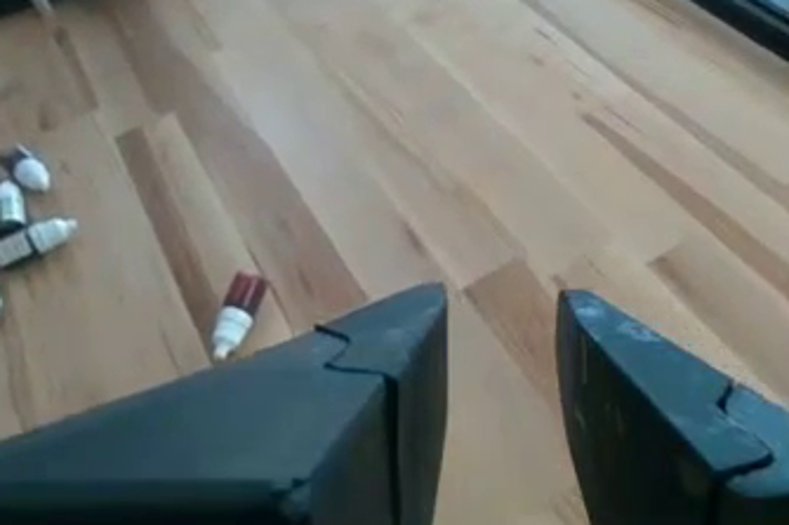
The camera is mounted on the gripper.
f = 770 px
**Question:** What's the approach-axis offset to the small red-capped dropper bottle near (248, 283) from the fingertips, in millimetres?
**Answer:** Looks like 268 mm.

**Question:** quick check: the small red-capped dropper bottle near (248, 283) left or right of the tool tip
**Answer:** Left, that's it.

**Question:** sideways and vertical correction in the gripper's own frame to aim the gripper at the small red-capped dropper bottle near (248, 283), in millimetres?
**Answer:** It's 113 mm to the left and 137 mm down in the gripper's frame.

